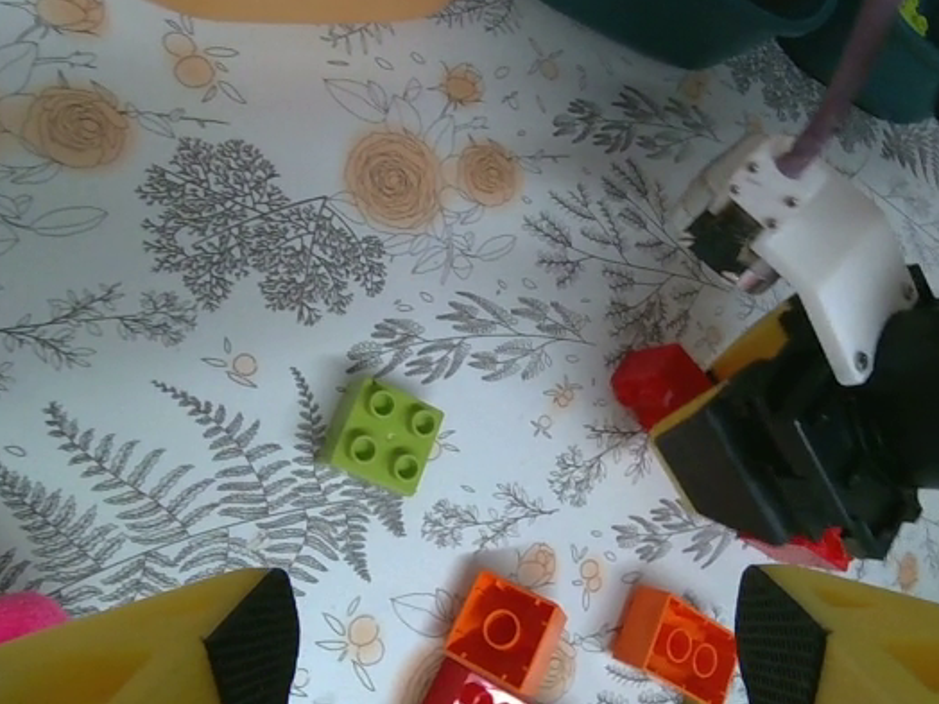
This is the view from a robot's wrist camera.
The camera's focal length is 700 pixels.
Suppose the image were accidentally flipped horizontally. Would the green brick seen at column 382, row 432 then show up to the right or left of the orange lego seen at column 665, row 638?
Right
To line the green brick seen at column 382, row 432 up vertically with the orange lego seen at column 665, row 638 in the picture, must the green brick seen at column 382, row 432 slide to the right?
Yes
